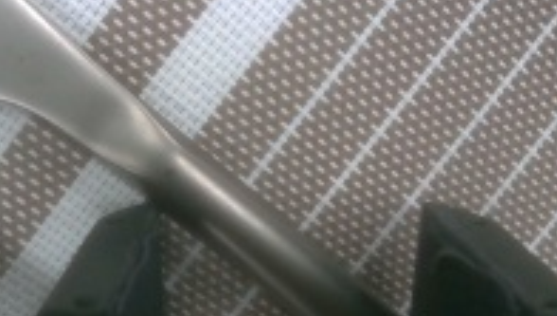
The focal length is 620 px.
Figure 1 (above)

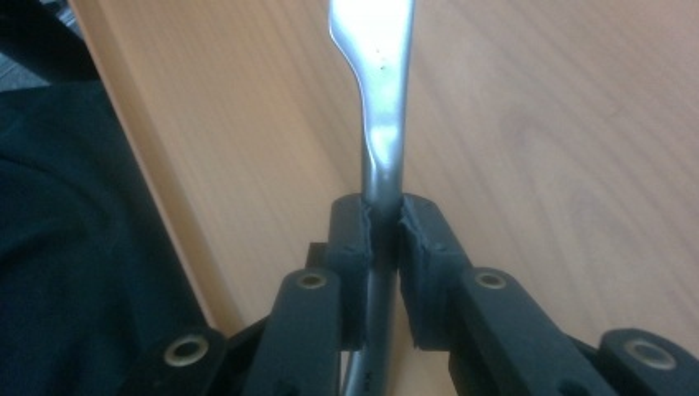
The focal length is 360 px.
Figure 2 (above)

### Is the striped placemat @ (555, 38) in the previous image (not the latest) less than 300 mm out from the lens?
yep

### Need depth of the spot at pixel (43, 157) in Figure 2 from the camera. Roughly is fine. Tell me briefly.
Roughly 217 mm.

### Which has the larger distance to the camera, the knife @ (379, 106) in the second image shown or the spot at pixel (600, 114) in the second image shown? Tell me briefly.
That's the spot at pixel (600, 114) in the second image shown.

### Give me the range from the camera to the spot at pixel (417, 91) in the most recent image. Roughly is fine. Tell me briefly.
It's 150 mm away.

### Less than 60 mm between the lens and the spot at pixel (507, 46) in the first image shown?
nope

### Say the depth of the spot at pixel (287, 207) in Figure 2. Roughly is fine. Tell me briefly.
The spot at pixel (287, 207) in Figure 2 sits about 156 mm away.

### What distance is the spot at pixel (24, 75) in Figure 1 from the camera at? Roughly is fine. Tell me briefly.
I'd estimate 98 mm.

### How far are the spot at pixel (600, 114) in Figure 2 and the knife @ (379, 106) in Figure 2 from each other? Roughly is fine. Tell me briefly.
The distance is about 103 mm.

